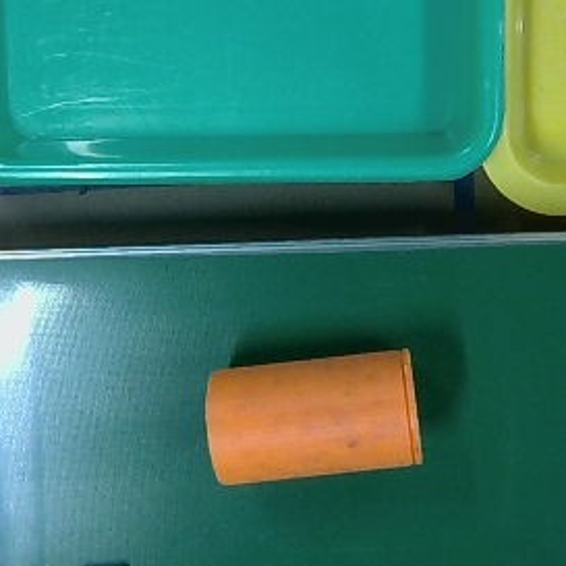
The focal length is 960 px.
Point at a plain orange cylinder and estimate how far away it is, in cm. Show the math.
Position in the image: (336, 413)
Edges: (209, 429), (415, 406)
Span in pixels = √((415 - 209)² + (429 - 406)²) = 207 px
Physical span ≈ 8.1 cm
Distance from the camera = focal length · physical span / span in pixels = 960 · 8.1 / 207 = 37.6 cm
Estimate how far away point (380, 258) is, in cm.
39.8
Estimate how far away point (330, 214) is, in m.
0.465
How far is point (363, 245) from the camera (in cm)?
39.9
